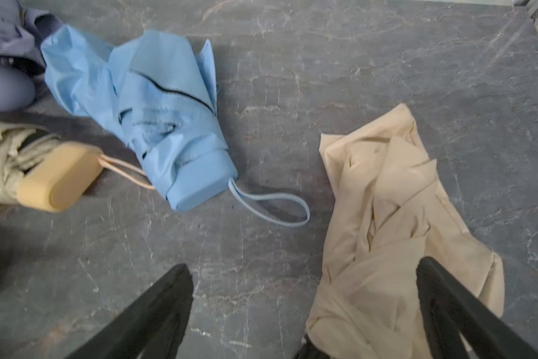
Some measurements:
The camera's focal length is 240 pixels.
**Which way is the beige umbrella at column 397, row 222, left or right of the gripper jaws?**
Right, no doubt.

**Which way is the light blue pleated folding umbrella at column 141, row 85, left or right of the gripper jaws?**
Left, no doubt.

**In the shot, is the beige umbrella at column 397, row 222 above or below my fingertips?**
The beige umbrella at column 397, row 222 appears above the fingertips in the shot.

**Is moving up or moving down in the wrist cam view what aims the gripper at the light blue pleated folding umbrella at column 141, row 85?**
Camera frame says up.

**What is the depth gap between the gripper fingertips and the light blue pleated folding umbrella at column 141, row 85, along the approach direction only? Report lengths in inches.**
That'd be 4.7 inches.

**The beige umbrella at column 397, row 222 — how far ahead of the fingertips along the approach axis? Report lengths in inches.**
I'd say 1.8 inches.

